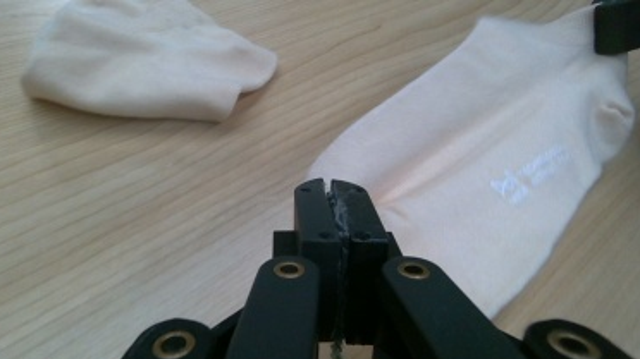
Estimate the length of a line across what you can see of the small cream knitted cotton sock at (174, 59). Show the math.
Actual size ≈ 10.4 cm
Edge pixels: (33, 52), (273, 64)
Apparent size = sqrt((273 - 33)^2 + (64 - 52)^2) = 240 px
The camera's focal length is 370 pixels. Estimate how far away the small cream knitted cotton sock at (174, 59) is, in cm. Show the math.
Distance = focal length * actual size / apparent size = 370 * 10.4 / 240 = 16.0 cm
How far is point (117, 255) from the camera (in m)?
0.132
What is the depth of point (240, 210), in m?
0.150
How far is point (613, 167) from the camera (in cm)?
20.0
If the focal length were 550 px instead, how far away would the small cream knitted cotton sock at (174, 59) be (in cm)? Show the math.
Distance = focal length * actual size / apparent size = 550 * 10.4 / 240 = 23.8 cm
